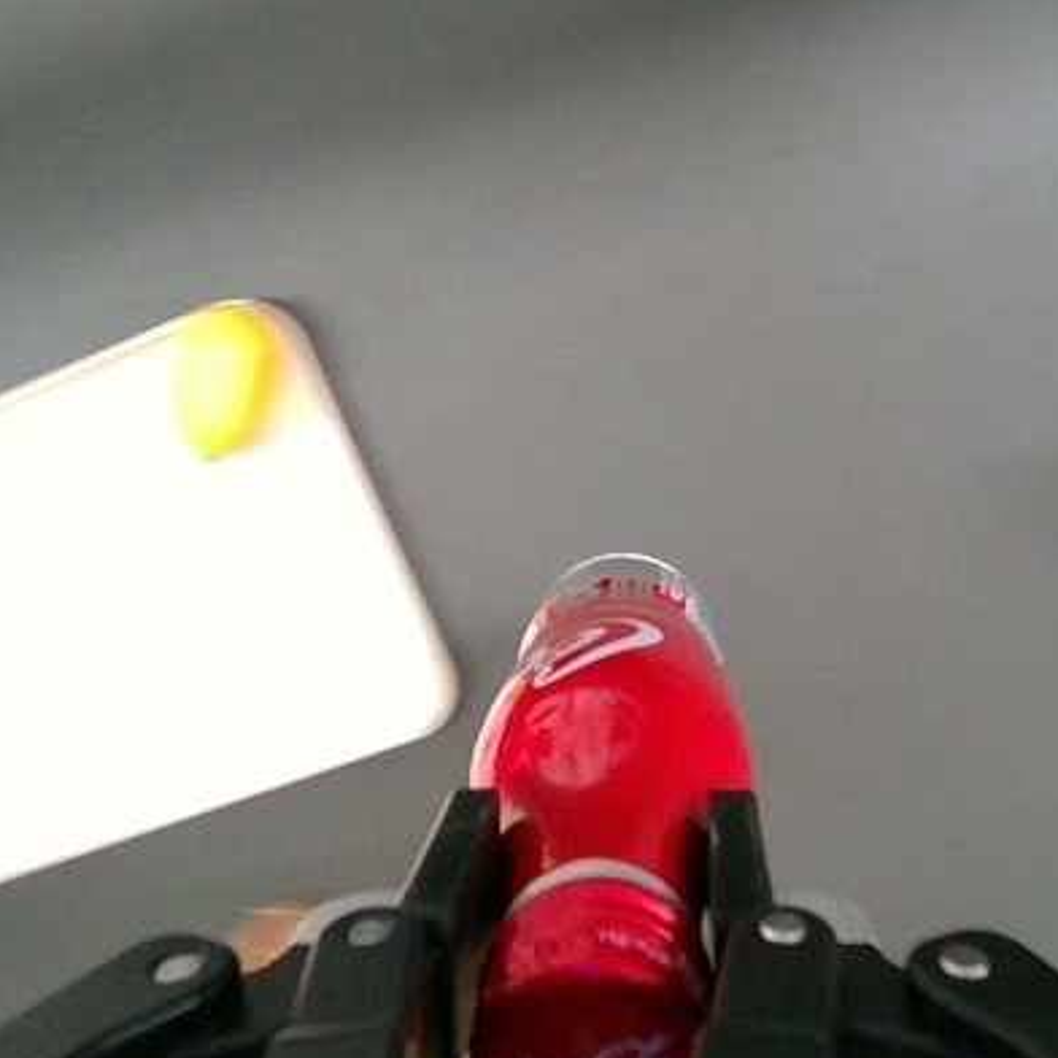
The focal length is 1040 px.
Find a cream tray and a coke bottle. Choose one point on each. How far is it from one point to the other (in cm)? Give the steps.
Cream tray: pixel (79, 611), depth: about 59.8 cm
Coke bottle: pixel (611, 773), depth: about 14.7 cm
Difference in the image plane: about 32.8 cm
Depth difference = 59.8 - 14.7 = 45.1 cm
Distance = sqrt(difference in the image plane^2 + depth difference^2) = sqrt(32.8^2 + 45.1^2) = 55.8 cm
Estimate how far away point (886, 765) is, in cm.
58.7
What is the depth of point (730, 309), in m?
0.54
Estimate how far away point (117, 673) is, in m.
0.60
